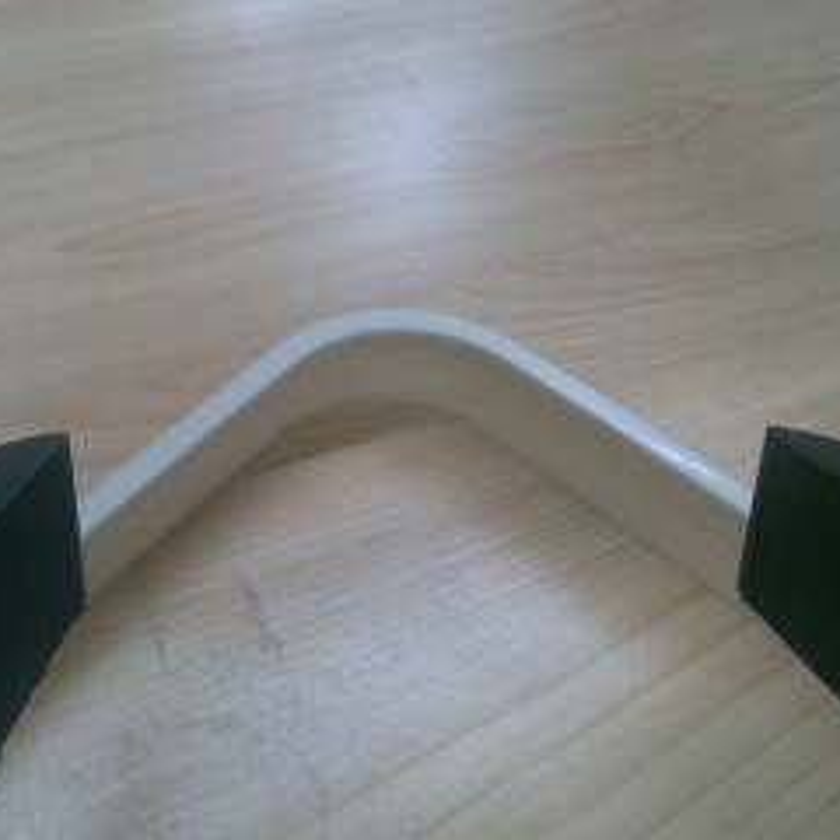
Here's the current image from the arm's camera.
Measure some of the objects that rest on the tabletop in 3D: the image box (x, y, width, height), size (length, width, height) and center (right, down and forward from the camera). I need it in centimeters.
- white curved plastic strip: [77, 308, 672, 294], [13.7, 5.3, 3.4], [0.2, 0.8, 16.7] cm

